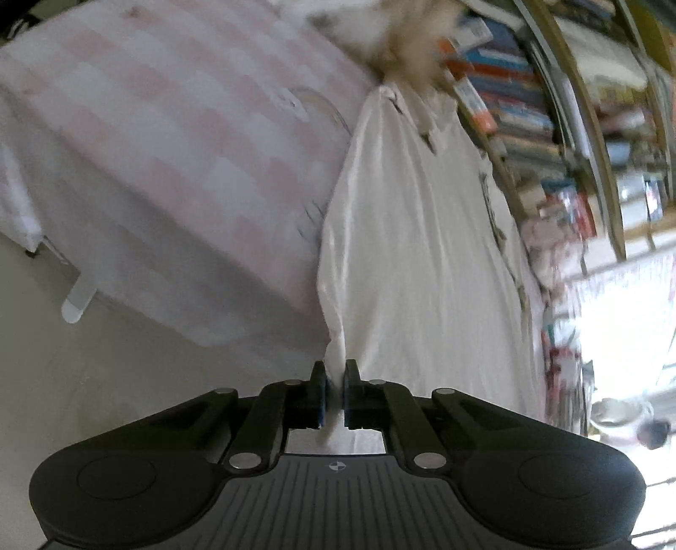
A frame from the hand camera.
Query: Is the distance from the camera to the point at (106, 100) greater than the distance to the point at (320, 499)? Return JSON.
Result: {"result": true}
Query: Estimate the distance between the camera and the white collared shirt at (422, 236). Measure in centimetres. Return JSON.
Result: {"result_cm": 25.6}
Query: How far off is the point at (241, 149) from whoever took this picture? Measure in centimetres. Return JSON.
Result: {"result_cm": 13.3}
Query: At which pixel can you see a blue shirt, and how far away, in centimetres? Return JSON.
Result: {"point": null, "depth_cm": null}
